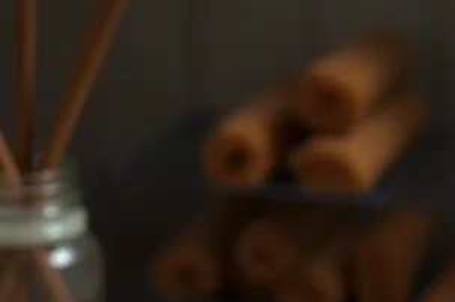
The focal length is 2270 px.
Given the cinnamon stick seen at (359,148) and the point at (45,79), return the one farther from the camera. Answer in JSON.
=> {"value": "point at (45,79)"}
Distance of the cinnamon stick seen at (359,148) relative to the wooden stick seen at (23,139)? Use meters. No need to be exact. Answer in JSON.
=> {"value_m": 0.18}
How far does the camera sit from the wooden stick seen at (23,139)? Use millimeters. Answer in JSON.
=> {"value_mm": 1016}
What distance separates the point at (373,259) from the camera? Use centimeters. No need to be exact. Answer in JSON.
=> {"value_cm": 114}
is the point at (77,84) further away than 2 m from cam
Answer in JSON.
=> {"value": false}
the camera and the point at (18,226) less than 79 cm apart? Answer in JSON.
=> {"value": false}
